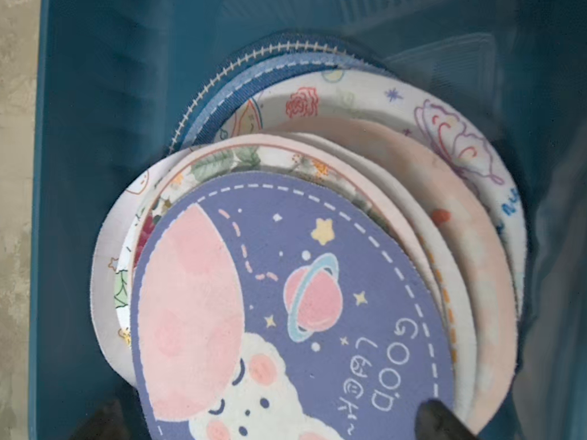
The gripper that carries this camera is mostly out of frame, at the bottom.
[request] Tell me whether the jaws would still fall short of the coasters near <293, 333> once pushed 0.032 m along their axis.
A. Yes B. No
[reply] A
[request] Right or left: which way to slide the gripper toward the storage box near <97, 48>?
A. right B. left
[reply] B
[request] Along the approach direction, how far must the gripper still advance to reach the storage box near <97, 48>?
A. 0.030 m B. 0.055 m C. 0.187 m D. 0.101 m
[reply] C
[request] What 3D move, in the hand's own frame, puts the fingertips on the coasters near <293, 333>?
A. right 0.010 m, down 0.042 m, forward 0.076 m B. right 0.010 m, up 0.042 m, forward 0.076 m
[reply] A
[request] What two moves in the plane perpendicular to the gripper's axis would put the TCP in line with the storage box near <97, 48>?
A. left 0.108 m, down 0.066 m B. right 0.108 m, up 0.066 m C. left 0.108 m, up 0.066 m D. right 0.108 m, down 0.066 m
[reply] C
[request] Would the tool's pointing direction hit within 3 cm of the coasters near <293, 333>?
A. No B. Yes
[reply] A
